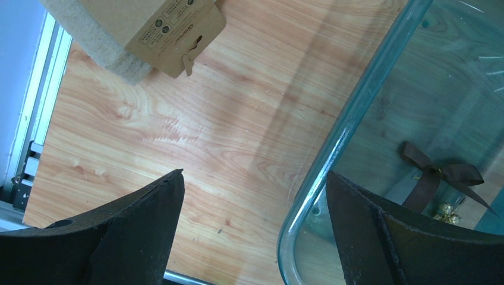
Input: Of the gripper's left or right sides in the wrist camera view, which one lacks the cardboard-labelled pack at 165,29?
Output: right
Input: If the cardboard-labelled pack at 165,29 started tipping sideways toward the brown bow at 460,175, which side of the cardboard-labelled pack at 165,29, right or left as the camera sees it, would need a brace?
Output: right
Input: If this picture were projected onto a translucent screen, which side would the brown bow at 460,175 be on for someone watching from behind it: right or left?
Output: left
